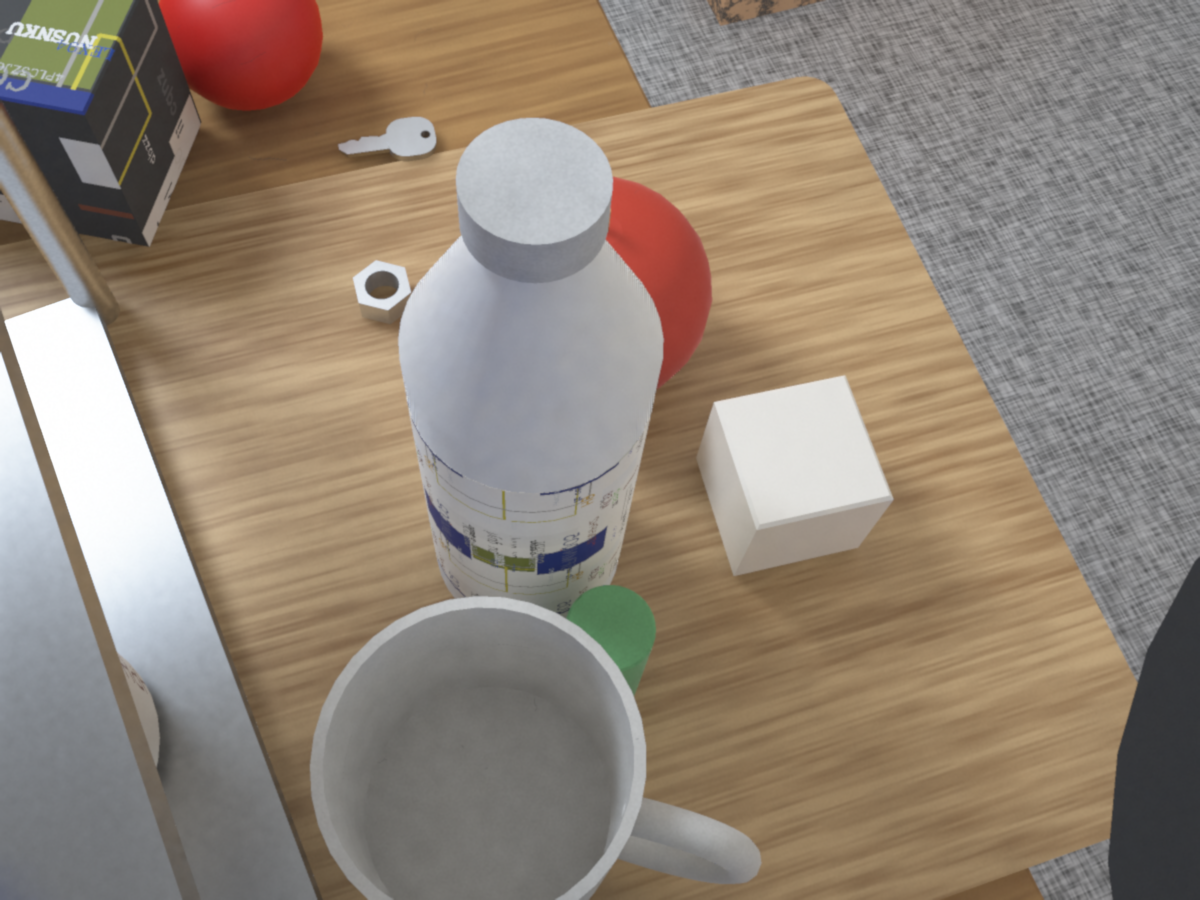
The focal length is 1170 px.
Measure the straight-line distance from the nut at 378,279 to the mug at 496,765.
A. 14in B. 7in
B. 7in
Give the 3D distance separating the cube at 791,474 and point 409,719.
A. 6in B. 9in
A. 6in
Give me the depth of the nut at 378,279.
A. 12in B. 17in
B. 17in
